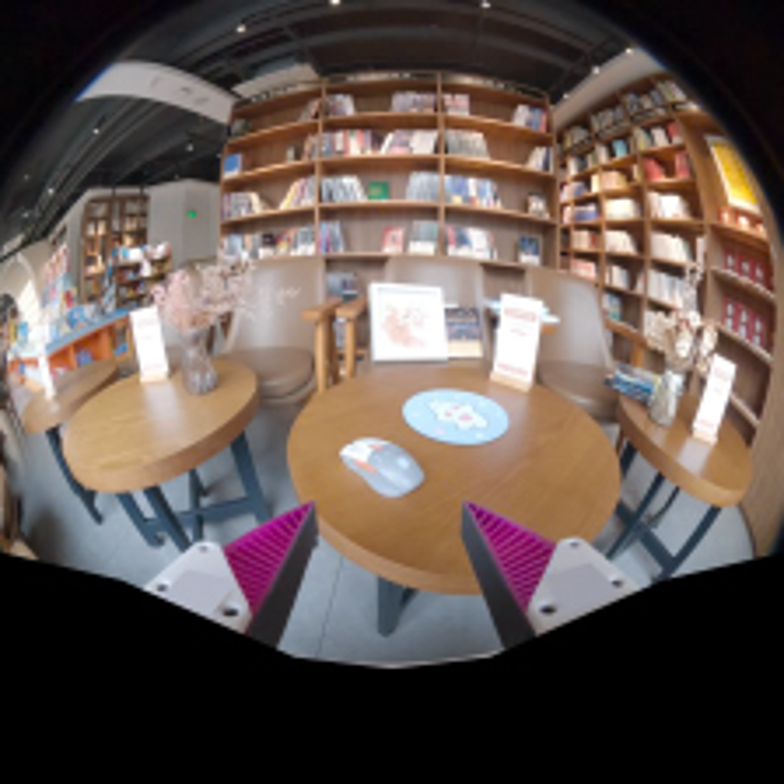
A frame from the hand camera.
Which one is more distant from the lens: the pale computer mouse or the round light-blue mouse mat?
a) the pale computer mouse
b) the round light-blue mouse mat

b)

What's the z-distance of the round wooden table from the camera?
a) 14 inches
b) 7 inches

a)

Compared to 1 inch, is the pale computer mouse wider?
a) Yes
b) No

a)

